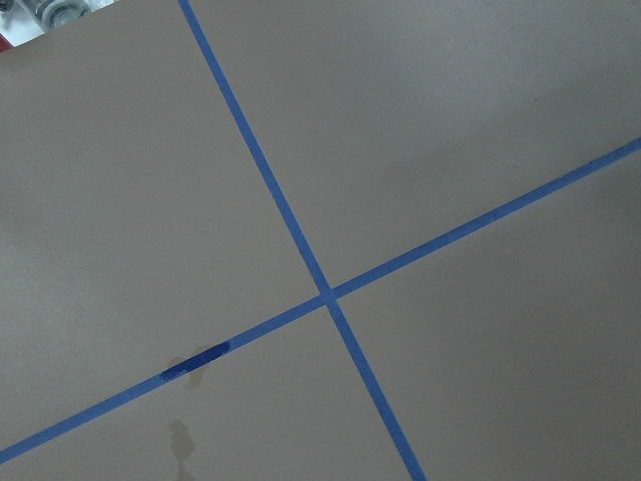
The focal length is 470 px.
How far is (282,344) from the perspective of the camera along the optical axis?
393 mm

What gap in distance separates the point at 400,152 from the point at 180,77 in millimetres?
237

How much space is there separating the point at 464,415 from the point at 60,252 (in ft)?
1.25

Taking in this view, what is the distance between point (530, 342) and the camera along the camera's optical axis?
37.9 cm

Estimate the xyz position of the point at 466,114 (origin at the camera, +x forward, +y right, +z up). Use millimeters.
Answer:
(440, 137, 121)

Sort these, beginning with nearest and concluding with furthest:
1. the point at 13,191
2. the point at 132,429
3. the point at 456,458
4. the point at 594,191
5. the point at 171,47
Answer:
the point at 456,458, the point at 132,429, the point at 594,191, the point at 13,191, the point at 171,47

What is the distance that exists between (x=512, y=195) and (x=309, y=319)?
0.21 m

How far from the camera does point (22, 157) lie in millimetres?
463

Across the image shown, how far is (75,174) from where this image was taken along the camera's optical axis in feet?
1.49

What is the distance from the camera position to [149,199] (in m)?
0.44

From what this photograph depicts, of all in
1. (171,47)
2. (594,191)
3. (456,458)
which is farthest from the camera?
(171,47)

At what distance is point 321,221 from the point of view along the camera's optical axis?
0.42 metres

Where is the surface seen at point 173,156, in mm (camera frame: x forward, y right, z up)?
(451, -142, 84)

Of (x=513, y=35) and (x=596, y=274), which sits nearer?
(x=596, y=274)

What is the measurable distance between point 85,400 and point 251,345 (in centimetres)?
14.7

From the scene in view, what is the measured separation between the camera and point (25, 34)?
62.5cm

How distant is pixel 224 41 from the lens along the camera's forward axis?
1.589 feet

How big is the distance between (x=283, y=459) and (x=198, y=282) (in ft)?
0.54

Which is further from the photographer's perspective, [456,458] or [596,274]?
[596,274]

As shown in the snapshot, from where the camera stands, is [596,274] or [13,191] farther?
[13,191]

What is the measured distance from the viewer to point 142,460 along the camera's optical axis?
14.78 inches

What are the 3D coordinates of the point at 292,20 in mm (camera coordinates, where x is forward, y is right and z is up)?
(485, -29, 232)

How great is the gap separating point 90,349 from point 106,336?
17 millimetres
